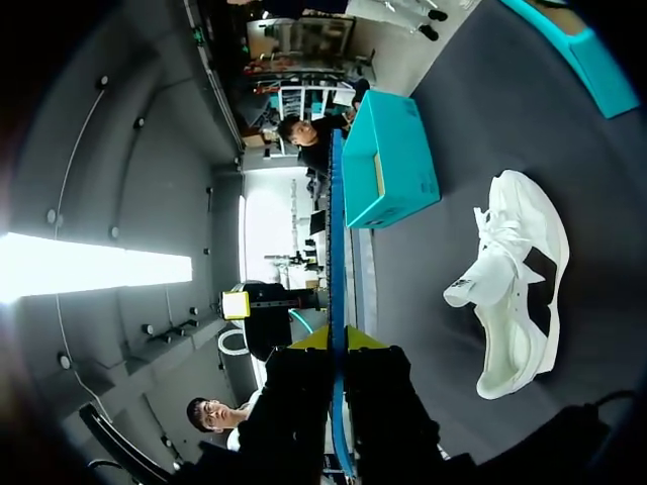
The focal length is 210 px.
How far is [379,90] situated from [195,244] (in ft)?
14.206

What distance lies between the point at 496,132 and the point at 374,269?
0.732 metres

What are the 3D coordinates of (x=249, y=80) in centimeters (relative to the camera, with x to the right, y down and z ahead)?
(-134.7, -251.9, 221.2)

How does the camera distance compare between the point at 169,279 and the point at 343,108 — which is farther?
the point at 343,108

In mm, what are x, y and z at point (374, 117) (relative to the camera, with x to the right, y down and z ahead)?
(80, -299, 414)

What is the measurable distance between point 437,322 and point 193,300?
14.469ft

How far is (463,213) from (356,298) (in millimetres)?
1011

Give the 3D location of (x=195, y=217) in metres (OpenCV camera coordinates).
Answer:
(-3.021, -0.653, 3.697)

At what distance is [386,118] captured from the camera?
0.421 meters

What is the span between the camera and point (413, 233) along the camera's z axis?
0.560 meters

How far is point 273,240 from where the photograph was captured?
446.5cm

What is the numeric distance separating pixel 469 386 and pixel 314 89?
3631 millimetres

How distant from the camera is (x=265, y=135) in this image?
4.055 m

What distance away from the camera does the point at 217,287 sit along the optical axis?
4.308 m

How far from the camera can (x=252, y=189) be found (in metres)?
4.497

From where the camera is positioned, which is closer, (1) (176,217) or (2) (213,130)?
(1) (176,217)

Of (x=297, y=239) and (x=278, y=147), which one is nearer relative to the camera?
(x=297, y=239)

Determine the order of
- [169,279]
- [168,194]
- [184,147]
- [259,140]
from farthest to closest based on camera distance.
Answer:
[259,140]
[184,147]
[168,194]
[169,279]

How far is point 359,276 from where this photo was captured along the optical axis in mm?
1202

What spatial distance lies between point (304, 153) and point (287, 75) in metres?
2.051

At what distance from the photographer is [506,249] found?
177mm

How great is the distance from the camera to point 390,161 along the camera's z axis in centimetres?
40.8

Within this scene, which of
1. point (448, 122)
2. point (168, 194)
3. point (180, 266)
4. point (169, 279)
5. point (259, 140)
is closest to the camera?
point (448, 122)
